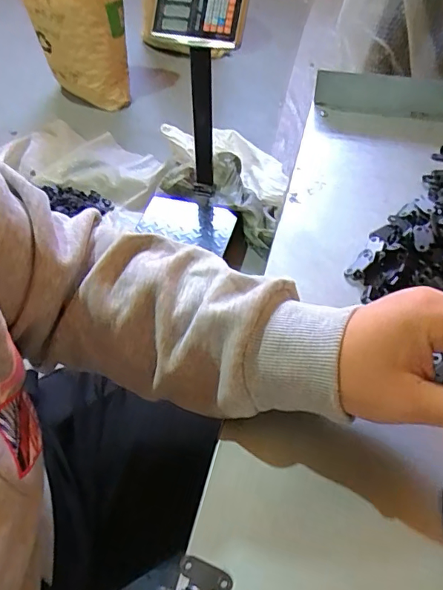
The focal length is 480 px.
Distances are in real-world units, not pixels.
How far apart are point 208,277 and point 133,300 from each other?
51 millimetres

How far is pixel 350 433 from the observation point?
0.30 meters

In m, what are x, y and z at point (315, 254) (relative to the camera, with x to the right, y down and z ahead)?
(0.082, -0.035, 0.420)

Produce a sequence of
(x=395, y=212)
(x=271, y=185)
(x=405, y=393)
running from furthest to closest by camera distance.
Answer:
1. (x=271, y=185)
2. (x=395, y=212)
3. (x=405, y=393)

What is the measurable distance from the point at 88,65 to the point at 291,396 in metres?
2.04

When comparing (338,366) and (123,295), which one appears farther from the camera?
(123,295)

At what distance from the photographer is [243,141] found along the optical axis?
1846 millimetres

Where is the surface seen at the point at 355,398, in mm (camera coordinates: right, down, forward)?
(69, 53, 249)

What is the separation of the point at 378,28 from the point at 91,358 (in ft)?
3.63

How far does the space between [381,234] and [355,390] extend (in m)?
0.22

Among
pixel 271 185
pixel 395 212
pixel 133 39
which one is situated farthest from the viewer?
pixel 133 39

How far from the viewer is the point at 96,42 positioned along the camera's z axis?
1.96 m

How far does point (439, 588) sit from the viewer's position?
0.25m

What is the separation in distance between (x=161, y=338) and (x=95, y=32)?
1.99m

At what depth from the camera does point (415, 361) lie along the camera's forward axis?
0.24 meters

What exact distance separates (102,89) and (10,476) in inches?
81.13

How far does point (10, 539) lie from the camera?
0.26 meters

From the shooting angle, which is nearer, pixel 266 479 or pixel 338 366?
pixel 338 366

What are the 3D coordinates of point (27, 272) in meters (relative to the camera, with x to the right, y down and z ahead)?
(-0.116, -0.013, 0.291)

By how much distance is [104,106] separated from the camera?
2.05m

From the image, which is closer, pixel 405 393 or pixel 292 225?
pixel 405 393

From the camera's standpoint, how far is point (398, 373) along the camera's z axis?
23.9 centimetres

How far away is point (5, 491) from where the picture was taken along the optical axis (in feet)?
0.83
